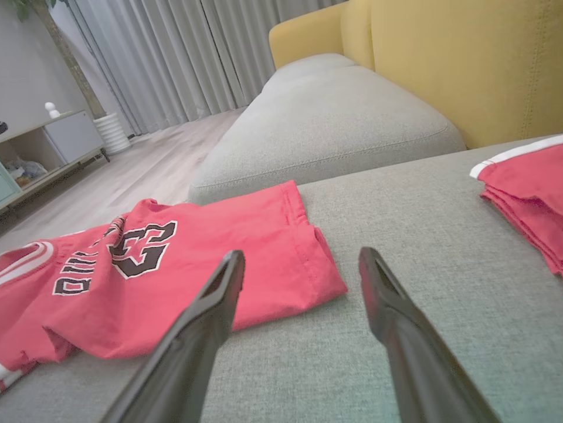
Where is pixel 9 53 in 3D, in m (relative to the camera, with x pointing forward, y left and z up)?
(2.485, 2.247, 1.308)

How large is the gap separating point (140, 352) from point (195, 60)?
12.373 ft

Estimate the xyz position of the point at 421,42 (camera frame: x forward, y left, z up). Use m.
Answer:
(0.727, -0.351, 0.423)

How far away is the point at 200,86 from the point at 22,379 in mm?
3754

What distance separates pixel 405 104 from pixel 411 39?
318 millimetres

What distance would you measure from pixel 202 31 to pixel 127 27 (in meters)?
0.813

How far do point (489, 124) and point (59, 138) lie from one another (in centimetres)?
285.0

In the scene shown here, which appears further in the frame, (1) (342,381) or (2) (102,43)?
(2) (102,43)

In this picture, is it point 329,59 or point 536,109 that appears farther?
point 329,59

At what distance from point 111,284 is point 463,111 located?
2.105 feet

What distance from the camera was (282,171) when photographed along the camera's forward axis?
1.784 ft

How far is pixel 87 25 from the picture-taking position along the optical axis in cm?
330.5

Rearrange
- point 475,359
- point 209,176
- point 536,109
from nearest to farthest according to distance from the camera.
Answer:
point 475,359 < point 536,109 < point 209,176

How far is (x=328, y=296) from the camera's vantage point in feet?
0.549

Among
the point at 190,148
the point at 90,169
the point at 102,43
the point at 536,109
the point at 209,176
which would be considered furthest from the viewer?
the point at 102,43

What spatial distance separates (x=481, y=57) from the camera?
1.556 feet

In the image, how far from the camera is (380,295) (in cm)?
7.9

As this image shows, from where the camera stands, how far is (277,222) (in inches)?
10.30

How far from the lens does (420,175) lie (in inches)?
11.64

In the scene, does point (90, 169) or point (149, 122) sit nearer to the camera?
point (90, 169)

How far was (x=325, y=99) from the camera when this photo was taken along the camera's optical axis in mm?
788

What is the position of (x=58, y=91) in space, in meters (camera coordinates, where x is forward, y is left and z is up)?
(2.864, 2.105, 1.125)

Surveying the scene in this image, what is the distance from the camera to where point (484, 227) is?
0.193 m
